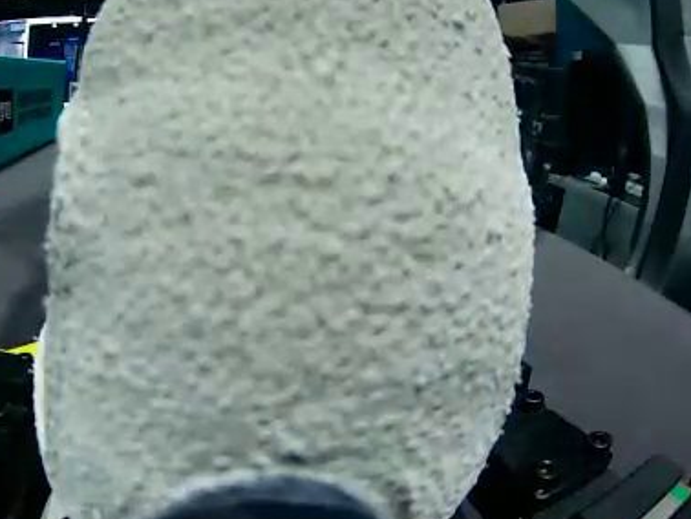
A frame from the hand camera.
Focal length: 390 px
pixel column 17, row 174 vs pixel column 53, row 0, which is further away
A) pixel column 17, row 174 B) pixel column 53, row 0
B
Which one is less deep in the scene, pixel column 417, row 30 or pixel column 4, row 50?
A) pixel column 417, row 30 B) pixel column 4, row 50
A
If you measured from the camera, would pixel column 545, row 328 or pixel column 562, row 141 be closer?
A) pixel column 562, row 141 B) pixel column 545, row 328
B
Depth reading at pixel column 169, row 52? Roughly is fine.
4cm
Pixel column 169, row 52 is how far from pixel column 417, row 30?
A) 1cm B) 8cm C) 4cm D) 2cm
C
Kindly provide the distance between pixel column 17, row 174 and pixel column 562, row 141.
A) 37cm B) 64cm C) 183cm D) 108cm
C
